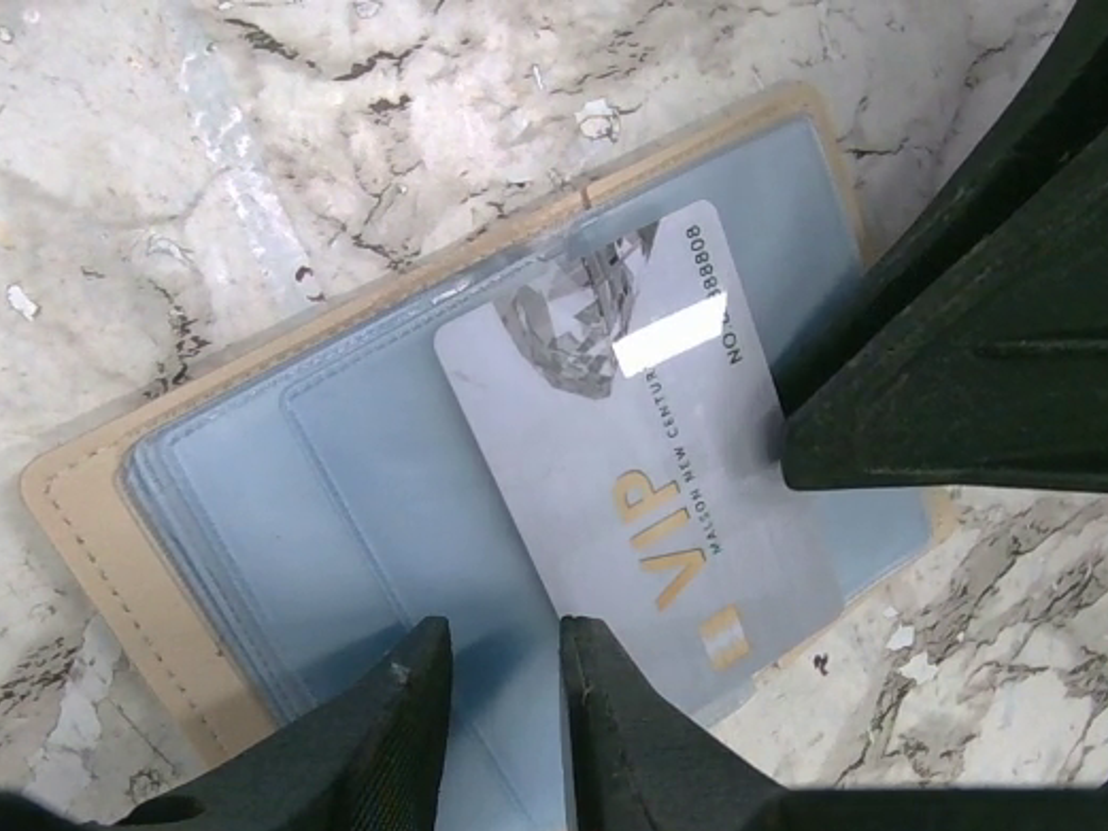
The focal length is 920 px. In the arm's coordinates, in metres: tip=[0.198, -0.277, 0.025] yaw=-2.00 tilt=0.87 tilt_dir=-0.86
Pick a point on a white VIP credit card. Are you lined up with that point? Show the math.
White VIP credit card: pixel (605, 366)
Where the gripper would land if lowered straight down: (488, 628)
Gap right in the image ≈ 0.019 m
Gap up in the image ≈ 0.044 m
Image right, in the arm's axes = (cos(yaw), sin(yaw)) = (cos(-2.00), sin(-2.00)) = (-0.416, -0.909)
Image up, in the arm's axes = (-sin(yaw), cos(yaw)) = (0.909, -0.416)
Move = gap right × image right + gap up × image up = 0.019 × (-0.416, -0.909) + 0.044 × (0.909, -0.416) = (0.032, -0.036) m
New position = tip + move = (0.198, -0.277) + (0.032, -0.036) = (0.230, -0.313) m
Distance to move = √(0.032² + (-0.036)²) = 0.048 m
Lined up (within 0.02 m)? 0.048 ≥ 0.02, so no
